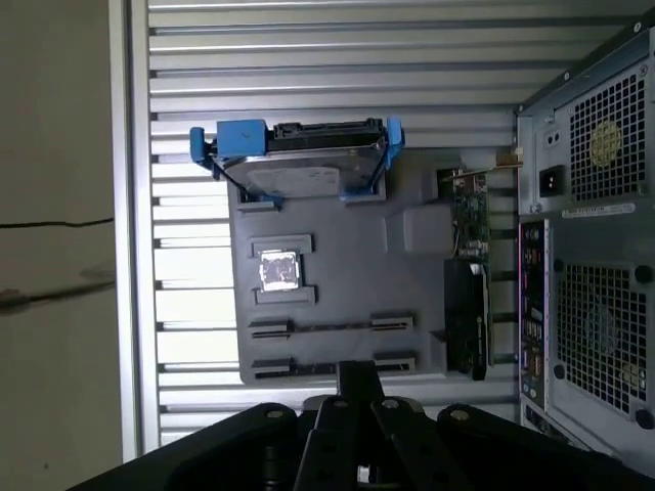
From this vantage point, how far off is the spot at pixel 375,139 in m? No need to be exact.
0.22

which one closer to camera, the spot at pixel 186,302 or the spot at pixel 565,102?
spot at pixel 565,102

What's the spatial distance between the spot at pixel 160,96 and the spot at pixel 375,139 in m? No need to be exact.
0.25

